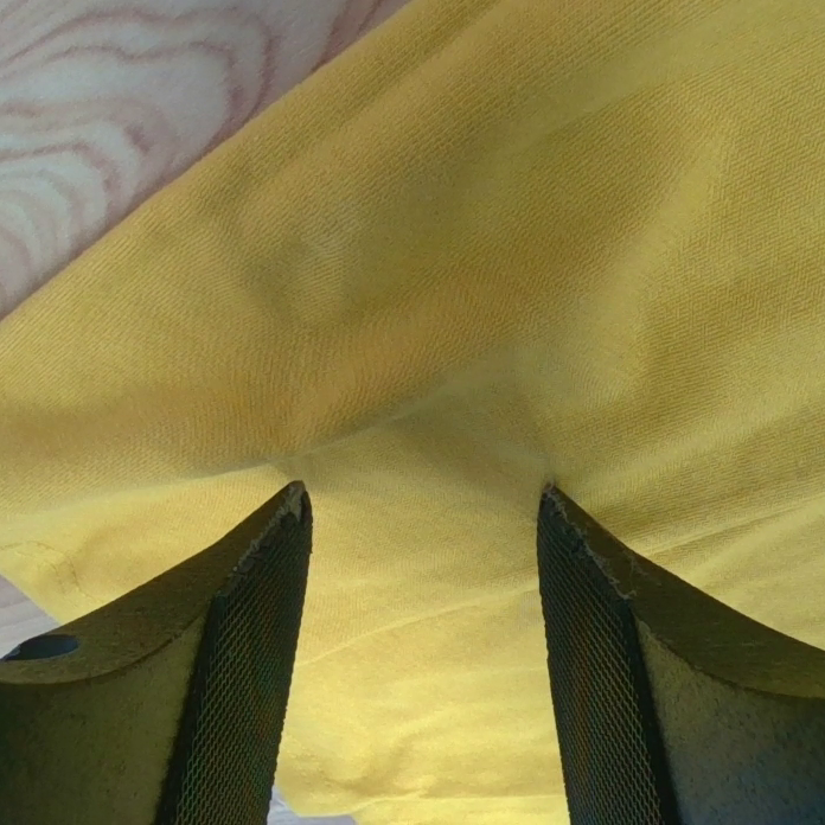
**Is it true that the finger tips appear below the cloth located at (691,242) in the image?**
yes

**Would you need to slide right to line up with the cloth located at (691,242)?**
yes

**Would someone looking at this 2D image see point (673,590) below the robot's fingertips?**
yes

